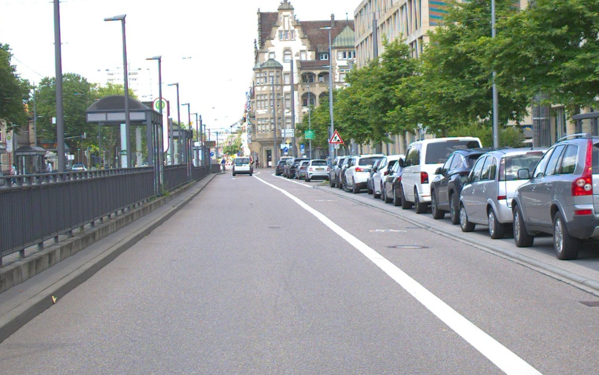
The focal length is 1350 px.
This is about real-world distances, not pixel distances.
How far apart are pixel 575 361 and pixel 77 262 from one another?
30.3ft

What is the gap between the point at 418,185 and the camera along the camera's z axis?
123ft

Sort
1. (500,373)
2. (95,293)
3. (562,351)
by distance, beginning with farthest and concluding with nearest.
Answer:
(95,293), (562,351), (500,373)

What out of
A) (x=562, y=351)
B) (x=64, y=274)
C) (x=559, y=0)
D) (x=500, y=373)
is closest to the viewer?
(x=500, y=373)

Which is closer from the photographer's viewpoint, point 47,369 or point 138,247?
point 47,369

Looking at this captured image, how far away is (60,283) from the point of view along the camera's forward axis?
1467cm

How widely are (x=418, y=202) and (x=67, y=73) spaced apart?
18.9m

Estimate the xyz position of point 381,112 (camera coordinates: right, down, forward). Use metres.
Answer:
(4.57, -4.17, 75.66)

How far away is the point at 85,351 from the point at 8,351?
0.61m

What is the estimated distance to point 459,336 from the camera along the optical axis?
36.7 feet

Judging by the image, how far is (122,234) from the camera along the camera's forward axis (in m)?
24.3

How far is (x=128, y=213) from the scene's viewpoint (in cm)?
2683

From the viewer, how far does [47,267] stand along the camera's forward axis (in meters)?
15.9

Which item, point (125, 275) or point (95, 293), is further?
point (125, 275)

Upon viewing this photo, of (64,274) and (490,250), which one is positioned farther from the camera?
(490,250)

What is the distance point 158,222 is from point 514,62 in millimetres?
12751

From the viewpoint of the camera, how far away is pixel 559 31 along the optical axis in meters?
37.0

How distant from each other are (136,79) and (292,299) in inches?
772

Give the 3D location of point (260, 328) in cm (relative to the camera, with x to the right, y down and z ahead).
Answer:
(-34, 121, 1166)

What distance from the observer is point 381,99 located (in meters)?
75.6

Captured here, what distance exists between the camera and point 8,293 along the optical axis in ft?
43.7

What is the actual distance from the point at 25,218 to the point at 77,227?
14.0 ft

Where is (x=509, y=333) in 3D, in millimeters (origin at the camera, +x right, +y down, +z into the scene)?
(1771, 1222, 11422)
